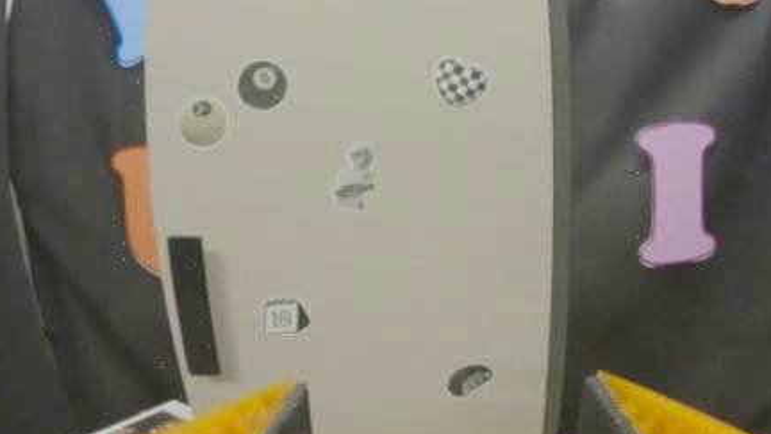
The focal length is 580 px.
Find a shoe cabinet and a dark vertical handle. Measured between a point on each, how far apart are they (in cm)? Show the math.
Shoe cabinet: at (359, 209), depth ≈ 44.1 cm
Dark vertical handle: at (190, 304), depth ≈ 42.6 cm
Gap across the image ≈ 16.7 cm
Depth gap = 44.1 − 42.6 = 1.5 cm
Distance = √(gap across the image² + depth gap²) = √(16.7² + 1.5²) = 16.8 cm
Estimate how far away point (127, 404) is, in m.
1.01
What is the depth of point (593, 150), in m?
1.01
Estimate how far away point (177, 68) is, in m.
0.41
